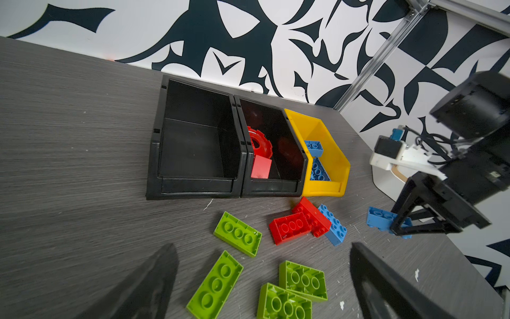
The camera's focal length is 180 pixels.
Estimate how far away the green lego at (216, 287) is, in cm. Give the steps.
Physical size ≈ 3.1 cm
Opposite edges: (204, 279), (228, 295)
Size in pixels = √((228 - 204)² + (295 - 279)²) = 29 px
Depth = focal length × physical size / size in pixels = 180 × 3.1 / 29 = 19.2 cm
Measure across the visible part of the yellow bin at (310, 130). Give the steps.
Physical size ≈ 18.3 cm
Opposite edges: (313, 117), (329, 196)
Size in pixels = √((329 - 313)² + (196 - 117)²) = 81 px
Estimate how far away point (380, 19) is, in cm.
61.7
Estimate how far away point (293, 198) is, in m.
0.360
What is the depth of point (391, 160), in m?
0.276
